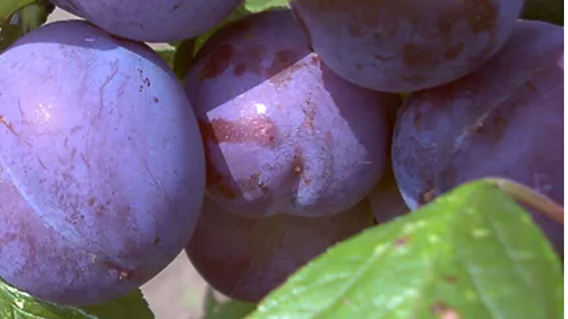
For this image, determine the depth of the dark purple plum near column 75, row 164. No need to be exact. -> About 0.26 m
Could you check which is nearer to the camera, the point at column 343, row 34 or the point at column 439, row 280? -> The point at column 439, row 280
Quick check: how far is the point at column 111, row 45 from the point at column 439, row 280? No need to be exact. -> About 0.08 m
